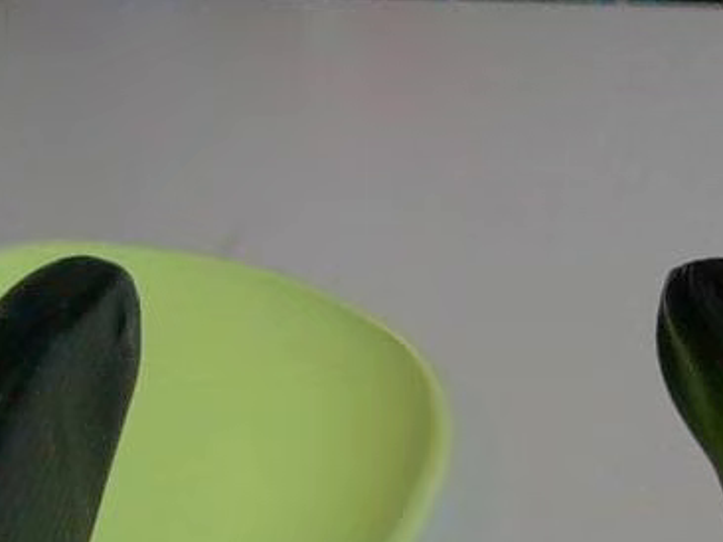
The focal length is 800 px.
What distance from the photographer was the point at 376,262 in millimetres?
317

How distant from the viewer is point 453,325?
27.9 cm

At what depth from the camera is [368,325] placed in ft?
0.899

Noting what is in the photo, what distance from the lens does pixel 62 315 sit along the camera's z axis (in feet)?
0.261

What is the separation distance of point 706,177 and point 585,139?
0.212 feet

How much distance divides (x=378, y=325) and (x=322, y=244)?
68 mm

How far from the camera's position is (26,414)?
68mm

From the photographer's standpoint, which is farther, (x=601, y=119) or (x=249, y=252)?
(x=601, y=119)

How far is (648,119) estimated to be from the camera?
1.402 ft

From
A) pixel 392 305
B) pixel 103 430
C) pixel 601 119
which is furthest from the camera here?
pixel 601 119

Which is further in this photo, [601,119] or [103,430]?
[601,119]

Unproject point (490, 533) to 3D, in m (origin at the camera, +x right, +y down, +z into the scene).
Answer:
(0.032, 0.065, 0.204)

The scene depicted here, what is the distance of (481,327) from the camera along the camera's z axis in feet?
0.909

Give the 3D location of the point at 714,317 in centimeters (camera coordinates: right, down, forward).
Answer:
(3.9, 0.5, 9.0)

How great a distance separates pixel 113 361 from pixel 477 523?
13.9 centimetres

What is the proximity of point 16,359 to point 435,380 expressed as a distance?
0.610 feet

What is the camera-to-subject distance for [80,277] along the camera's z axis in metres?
0.088
